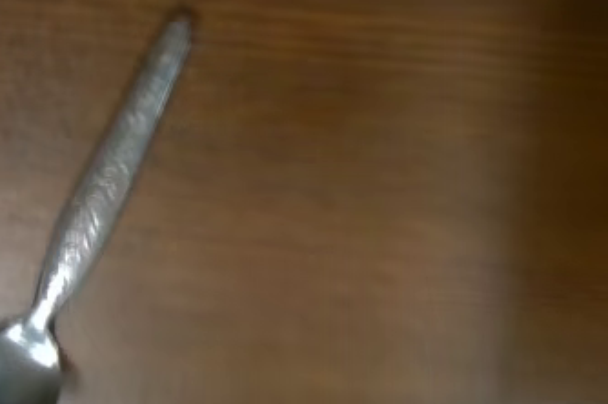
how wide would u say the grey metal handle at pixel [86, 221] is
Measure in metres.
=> 0.010 metres.
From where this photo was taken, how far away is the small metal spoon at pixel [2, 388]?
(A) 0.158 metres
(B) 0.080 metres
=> A
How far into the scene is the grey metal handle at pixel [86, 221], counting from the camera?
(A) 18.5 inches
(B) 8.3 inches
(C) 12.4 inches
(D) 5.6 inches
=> D
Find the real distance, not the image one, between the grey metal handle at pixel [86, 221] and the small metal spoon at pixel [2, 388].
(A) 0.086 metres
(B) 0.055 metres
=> B
